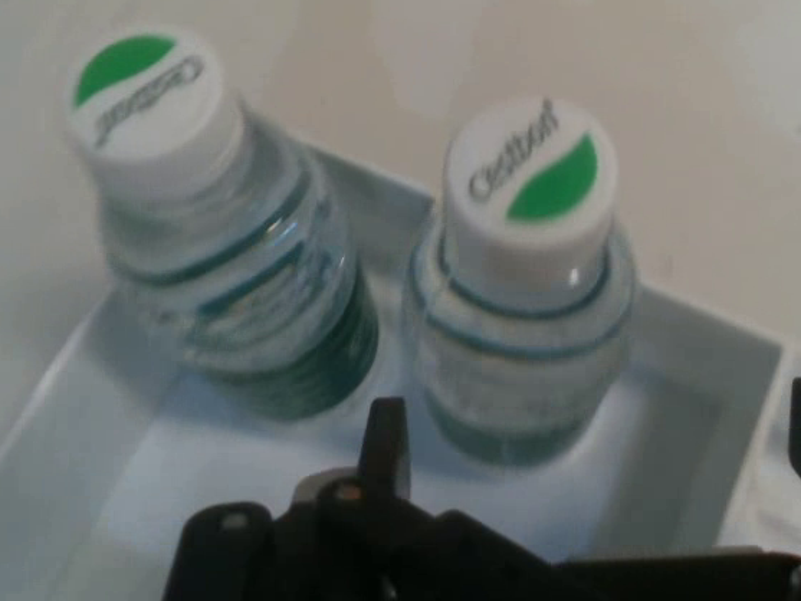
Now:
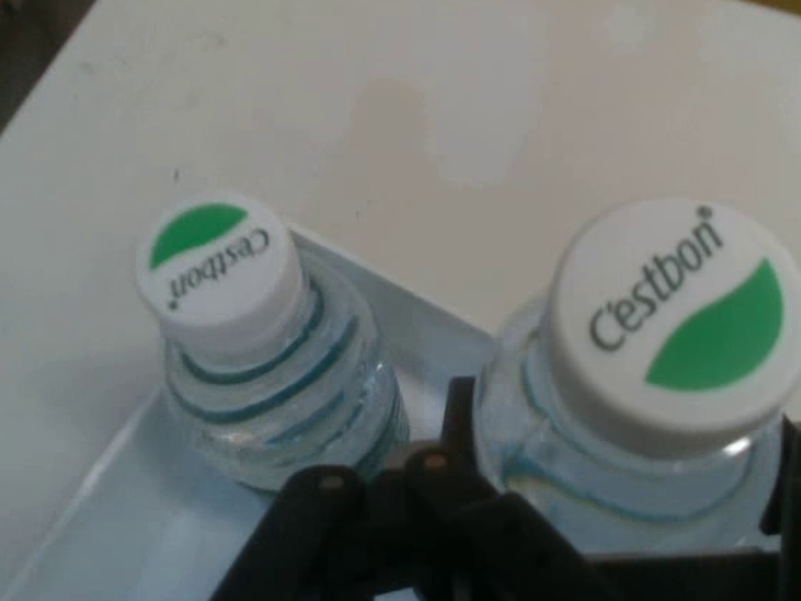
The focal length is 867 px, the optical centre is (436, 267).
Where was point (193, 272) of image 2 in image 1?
[120, 106]
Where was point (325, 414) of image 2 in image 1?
[280, 278]
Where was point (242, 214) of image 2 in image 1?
[172, 44]
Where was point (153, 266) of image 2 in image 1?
[78, 104]
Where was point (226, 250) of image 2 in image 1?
[155, 82]
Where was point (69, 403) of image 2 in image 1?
[24, 325]
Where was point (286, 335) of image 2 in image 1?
[229, 181]
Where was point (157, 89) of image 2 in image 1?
[93, 1]
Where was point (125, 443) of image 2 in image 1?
[79, 344]
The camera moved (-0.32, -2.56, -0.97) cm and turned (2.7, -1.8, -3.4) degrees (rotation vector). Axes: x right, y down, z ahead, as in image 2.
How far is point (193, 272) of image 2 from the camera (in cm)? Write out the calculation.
Match in image 1: (120, 106)
Lens distortion: small
Corrected for the turn = (120, 106) rotated by (-2.7, 1.8, 3.4) degrees = (162, 132)
Parallax in y = 132 - 272 = -140 px
Pixels from centre = 132 - 267 = -135 px
Depth = (focal length * move down - pixels from centre * move ahead) / parallax = (867 * (-2.56) - (-135) * (-0.97)) / (-140) = (-2219.52 - 130.95) / (-140) = -2350.47 / (-140) = 16.8 cm
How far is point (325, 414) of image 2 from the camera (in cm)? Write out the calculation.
Match in image 1: (280, 278)
Lens distortion: small
Corrected for the turn = (280, 278) rotated by (-2.7, 1.8, 3.4) degrees = (306, 310)
Parallax in y = 310 - 414 = -104 px
Pixels from centre = 310 - 267 = 43 px
Depth = (focal length * move down - pixels from centre * move ahead) / parallax = (867 * (-2.56) - 43 * (-0.97)) / (-104) = (-2219.52 - (-41.71)) / (-104) = -2177.81 / (-104) = 20.9 cm
